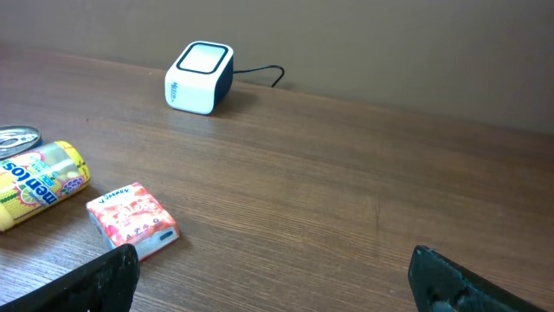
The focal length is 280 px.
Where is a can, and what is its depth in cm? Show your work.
Position in the image: (45, 173)
Edges: (21, 154), (48, 206)
Size in pixels = √((48 - 21)² + (206 - 154)²) = 59 px
Actual size ≈ 5.6 cm
Depth = focal length · actual size / size in pixels = 280 · 5.6 / 59 = 26.6 cm
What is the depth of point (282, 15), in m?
0.531
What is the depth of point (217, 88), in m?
0.466
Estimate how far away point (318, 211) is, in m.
0.319
